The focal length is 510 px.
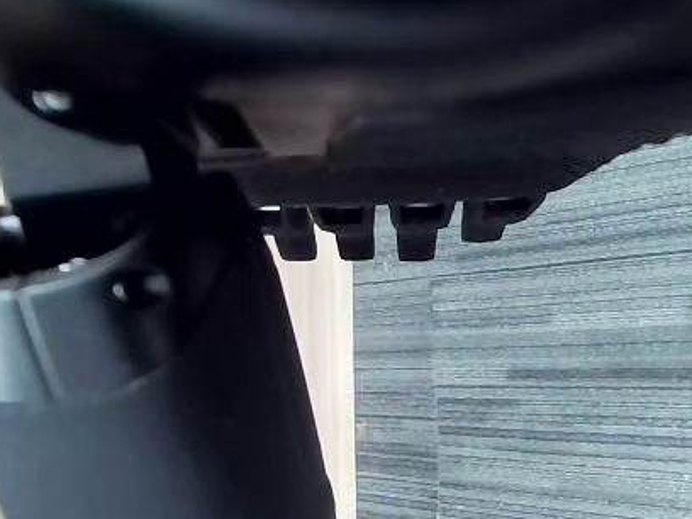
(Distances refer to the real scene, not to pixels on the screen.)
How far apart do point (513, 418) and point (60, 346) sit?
594 mm

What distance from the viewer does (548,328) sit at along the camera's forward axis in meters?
0.566

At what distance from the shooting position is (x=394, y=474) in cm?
63.3

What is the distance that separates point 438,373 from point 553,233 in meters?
0.213

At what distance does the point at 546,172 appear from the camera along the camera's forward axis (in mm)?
72

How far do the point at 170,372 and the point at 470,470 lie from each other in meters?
0.610

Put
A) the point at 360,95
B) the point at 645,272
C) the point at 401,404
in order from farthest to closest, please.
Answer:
the point at 401,404
the point at 645,272
the point at 360,95

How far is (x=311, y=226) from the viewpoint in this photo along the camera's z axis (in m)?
0.121

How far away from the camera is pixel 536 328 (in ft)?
1.876

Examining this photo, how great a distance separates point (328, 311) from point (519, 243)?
9.88 inches

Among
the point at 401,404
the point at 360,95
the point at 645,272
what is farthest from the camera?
the point at 401,404

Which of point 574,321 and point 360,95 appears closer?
point 360,95

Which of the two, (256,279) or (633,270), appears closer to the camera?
(256,279)

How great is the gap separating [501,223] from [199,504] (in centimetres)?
8.0

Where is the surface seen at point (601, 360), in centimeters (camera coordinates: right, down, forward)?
(27.5, 10.8, 53.4)

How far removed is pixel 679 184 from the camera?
525mm

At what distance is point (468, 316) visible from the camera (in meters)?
0.614

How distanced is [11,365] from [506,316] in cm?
58.9

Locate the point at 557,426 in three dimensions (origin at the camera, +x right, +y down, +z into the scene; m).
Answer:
(0.236, 0.186, 0.546)

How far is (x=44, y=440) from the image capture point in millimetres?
51

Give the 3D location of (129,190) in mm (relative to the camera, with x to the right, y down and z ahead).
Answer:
(-22, -7, 55)

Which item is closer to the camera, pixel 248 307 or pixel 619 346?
pixel 248 307

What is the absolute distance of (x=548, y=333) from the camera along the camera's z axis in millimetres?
565
